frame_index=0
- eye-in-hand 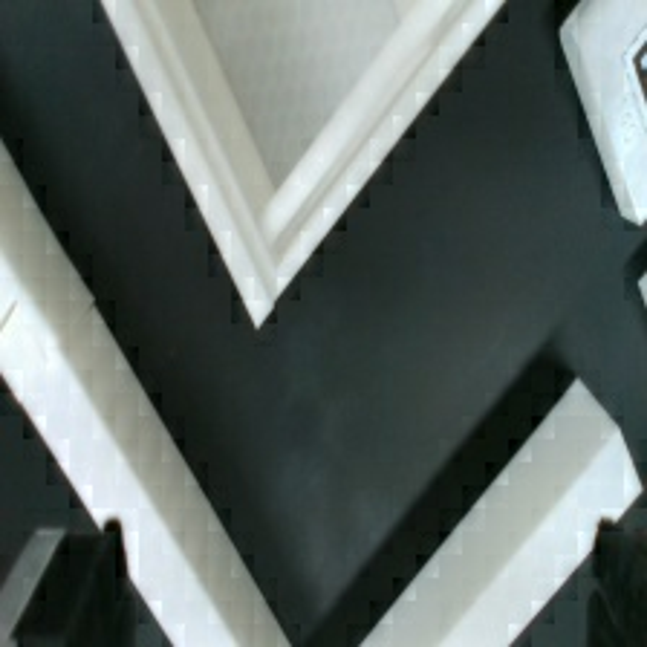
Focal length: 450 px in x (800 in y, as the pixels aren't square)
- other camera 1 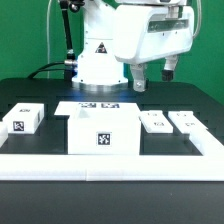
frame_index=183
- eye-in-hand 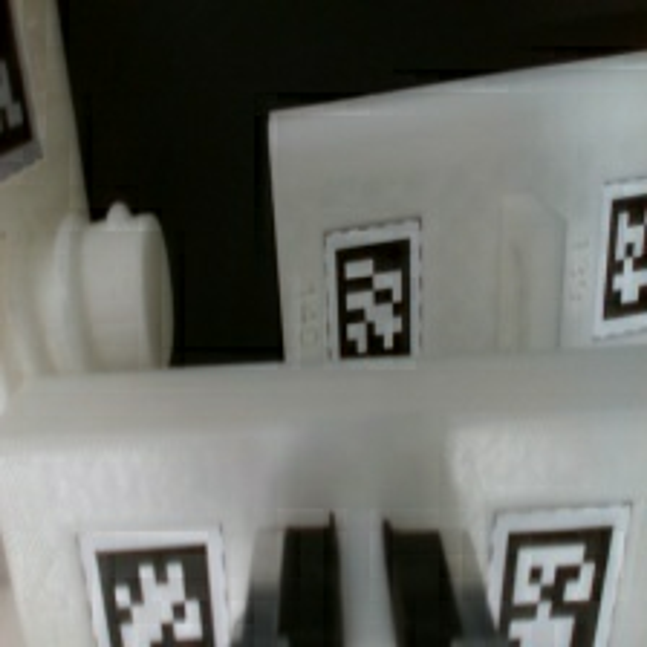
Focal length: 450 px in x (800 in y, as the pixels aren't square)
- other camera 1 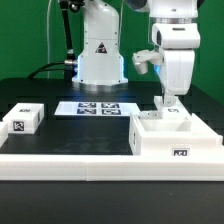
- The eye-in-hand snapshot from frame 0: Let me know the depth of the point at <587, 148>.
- 7 inches.
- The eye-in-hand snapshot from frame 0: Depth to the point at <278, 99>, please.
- 7 inches.
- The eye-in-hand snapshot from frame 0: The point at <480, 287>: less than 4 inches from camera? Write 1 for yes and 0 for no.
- 0
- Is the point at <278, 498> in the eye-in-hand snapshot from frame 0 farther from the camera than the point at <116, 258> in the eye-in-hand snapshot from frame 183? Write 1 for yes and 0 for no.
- 1
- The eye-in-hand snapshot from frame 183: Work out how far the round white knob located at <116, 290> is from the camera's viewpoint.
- 4 inches.
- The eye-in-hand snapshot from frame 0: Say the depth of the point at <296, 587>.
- 9 inches.
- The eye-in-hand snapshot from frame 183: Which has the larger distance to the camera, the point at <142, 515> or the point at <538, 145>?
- The point at <538, 145>.
